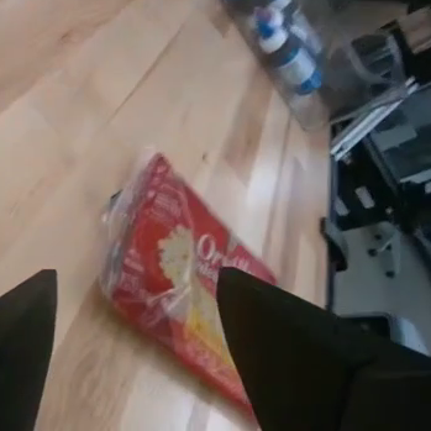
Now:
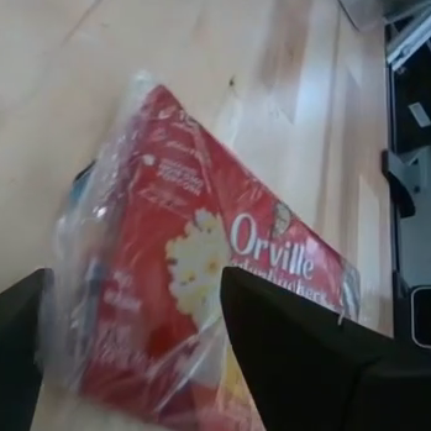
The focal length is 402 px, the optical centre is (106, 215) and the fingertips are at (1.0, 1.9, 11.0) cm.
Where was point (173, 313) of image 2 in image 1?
[161, 276]
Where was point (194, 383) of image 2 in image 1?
[170, 317]
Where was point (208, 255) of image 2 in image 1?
[182, 250]
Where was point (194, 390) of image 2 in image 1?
[170, 321]
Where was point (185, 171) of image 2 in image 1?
[172, 202]
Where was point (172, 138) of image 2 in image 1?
[164, 183]
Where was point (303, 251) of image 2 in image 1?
[245, 265]
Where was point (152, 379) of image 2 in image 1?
[149, 305]
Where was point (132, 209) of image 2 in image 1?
[140, 219]
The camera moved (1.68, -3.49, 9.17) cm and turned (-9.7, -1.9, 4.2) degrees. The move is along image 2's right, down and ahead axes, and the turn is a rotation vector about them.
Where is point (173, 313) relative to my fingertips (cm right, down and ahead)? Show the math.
Match in image 1: (161, 276)
Lens distortion: small
With the camera's turn undone = (161, 276) rotated by (9.7, 1.9, -4.2) degrees = (176, 203)
Disparity in y = 203 - 313 = -110 px
Pixels from centre = 203 - 215 = -12 px
Depth = (focal length * move down - pixels from centre * move ahead) / disparity = (402 * (-3.49) - (-12) * 9.17) / (-110) = (-1402.98 - (-110.04)) / (-110) = -1292.94 / (-110) = 11.8 cm
Right of the camera = (x - centre x) * depth / focal length = (173 - 106) * 11.8 / 402 = 2.0 cm
Down from the camera = (y - centre y) * depth / focal length = (313 - 215) * 11.8 / 402 = 2.9 cm
Offset = (right, down, depth) - fingertips = (2.0, 2.9, 11.8) - (1.0, 1.9, 11.0) = (1.0, 1.0, 0.8) cm
Is that point where the fingertips would close? maybe
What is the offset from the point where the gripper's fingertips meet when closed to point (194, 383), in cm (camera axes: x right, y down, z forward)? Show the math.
Match in image 1: (170, 317)
Lens distortion: small
With the camera's turn undone = (170, 317) rotated by (9.7, 1.9, -4.2) degrees = (187, 242)
Disparity in y = 242 - 383 = -141 px
Pixels from centre = 242 - 215 = 27 px
Depth = (focal length * move down - pixels from centre * move ahead) / disparity = (402 * (-3.49) - 27 * 9.17) / (-141) = (-1402.98 - 247.59) / (-141) = -1650.57 / (-141) = 11.7 cm
Right of the camera = (x - centre x) * depth / focal length = (194 - 106) * 11.7 / 402 = 2.6 cm
Down from the camera = (y - centre y) * depth / focal length = (383 - 215) * 11.7 / 402 = 4.9 cm
Offset = (right, down, depth) - fingertips = (2.6, 4.9, 11.7) - (1.0, 1.9, 11.0) = (1.6, 3.0, 0.7) cm
Is that point where the fingertips would close? no
